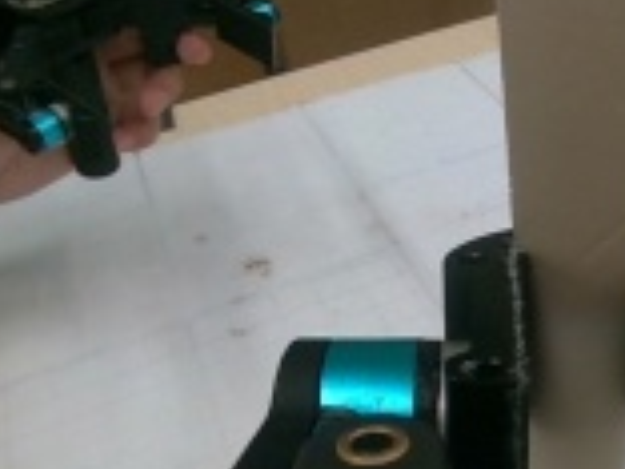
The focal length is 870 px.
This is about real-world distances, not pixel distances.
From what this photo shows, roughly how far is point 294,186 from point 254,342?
145 mm

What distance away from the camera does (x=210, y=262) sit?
54.0 centimetres

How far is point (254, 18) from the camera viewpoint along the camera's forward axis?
0.426m

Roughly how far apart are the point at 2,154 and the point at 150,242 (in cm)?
11.0

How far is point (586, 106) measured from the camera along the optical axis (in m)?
0.078

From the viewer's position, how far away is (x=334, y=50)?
2.084 meters

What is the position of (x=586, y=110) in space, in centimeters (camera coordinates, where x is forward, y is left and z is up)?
(7.9, -2.5, 1.2)

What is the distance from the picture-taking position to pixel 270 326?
482 millimetres

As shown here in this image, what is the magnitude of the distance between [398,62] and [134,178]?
23.9cm

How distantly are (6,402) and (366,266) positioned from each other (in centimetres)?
19.8

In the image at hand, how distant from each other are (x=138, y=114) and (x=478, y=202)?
20.1 cm

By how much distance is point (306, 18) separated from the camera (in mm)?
2023

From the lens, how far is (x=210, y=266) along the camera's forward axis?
537mm

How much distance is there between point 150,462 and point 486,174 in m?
0.270

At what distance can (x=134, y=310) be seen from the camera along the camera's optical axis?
520 millimetres

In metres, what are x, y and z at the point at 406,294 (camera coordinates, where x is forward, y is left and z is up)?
(0.480, -0.053, -0.033)

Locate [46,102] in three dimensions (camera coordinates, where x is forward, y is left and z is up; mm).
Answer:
(408, 111, 56)

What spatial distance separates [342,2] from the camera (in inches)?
79.84
